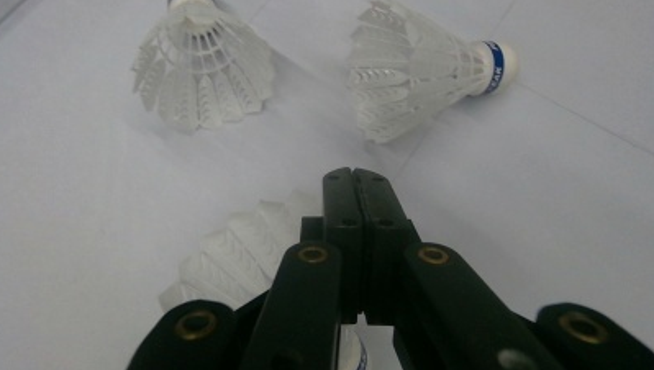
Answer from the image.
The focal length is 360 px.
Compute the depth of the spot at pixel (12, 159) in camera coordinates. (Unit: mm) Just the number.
188

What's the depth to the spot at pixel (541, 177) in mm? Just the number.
176

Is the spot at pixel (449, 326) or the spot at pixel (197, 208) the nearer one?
spot at pixel (449, 326)

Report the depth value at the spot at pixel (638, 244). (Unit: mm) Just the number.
166

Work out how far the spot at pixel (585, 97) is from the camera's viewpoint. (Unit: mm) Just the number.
187

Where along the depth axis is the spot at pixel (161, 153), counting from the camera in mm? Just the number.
186

